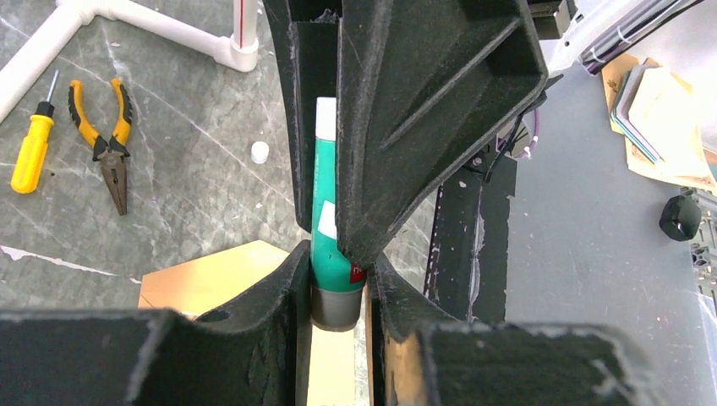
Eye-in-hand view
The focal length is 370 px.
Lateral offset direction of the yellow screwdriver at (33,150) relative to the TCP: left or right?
left
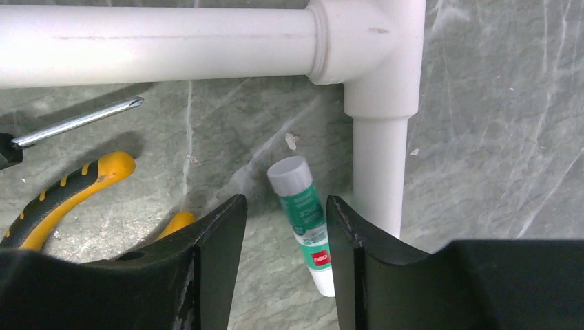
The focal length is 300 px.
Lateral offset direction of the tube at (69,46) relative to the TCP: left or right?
left
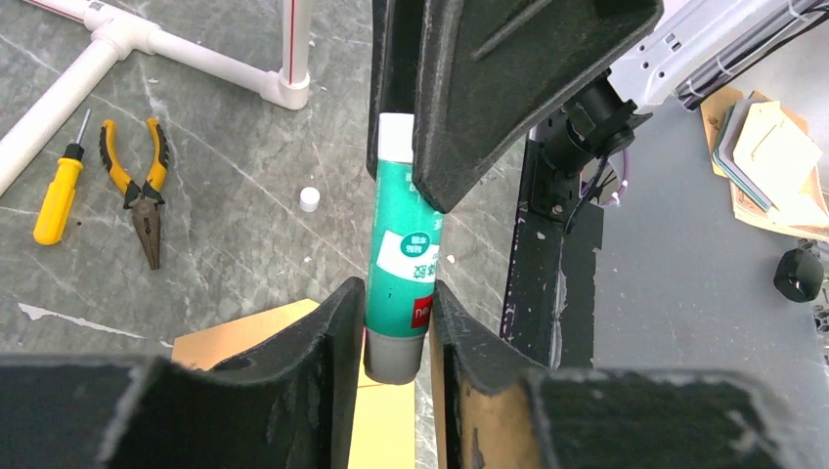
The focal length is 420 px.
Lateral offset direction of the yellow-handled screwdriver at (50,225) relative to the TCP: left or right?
left
